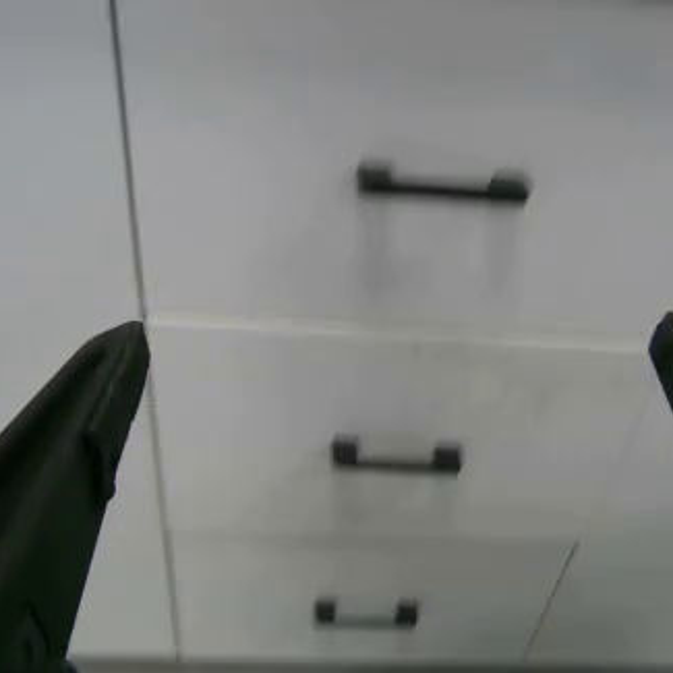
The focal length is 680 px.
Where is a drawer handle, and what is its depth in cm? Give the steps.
Pixel: (508, 187)
Edges: (356, 176), (530, 190)
Apparent size = sqrt((530 - 356)^2 + (190 - 176)^2) = 175 px
True size ≈ 10.5 cm
Depth = focal length * true size / apparent size = 680 * 10.5 / 175 = 40.8 cm
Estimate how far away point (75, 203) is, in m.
0.40
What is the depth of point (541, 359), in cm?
49.6
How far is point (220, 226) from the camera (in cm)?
41.5
